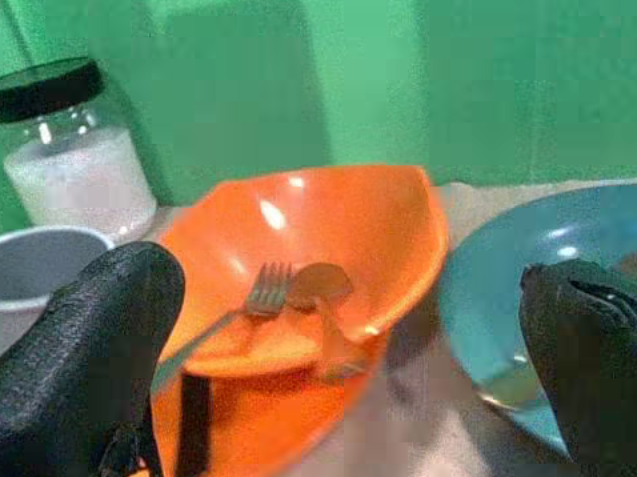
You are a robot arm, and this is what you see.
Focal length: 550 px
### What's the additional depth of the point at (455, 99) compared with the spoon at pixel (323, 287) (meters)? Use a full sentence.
In this image, the point at (455, 99) is behind the spoon at pixel (323, 287) by roughly 0.075m.

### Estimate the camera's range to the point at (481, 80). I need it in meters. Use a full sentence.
The photo places the point at (481, 80) at a depth of 0.398m.

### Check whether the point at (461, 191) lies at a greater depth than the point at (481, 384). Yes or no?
yes

